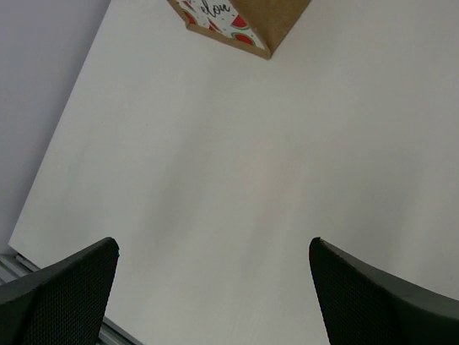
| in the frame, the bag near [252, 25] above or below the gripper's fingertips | above |
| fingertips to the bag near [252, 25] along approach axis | 392 mm |
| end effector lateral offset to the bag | right by 51 mm |
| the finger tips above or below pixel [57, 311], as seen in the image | above |
